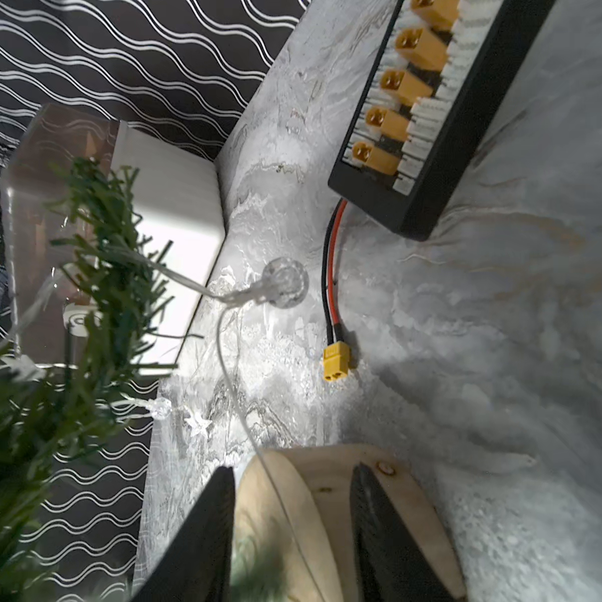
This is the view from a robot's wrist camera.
Which way should the end effector shift to line up with the yellow plug at (337,354), left or right?
=> To bring the tool in line with the yellow plug at (337,354), nudge it right.
Up or down, and how much, to bring the fingers in line with the black connector board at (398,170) in the wrist camera picture?
=> The gripper-frame vertical offset from the gripper line to the black connector board comes out to 6.8 cm up.
If I'm looking through this camera, how far away is the yellow plug at (337,354)?
=> From the viewpoint of this photo, the yellow plug at (337,354) is 17.6 cm away.
By how much should the gripper move forward to bring its tips level with the black connector board?
=> Counting only the direction the gripper points, the black connector board is ahead of the jaw tips by 8.9 cm.
What lateral correction lines the TCP up with the black connector board?
=> I need to move sideways to line up with the black connector board, and the move is 4.1 cm to the right.
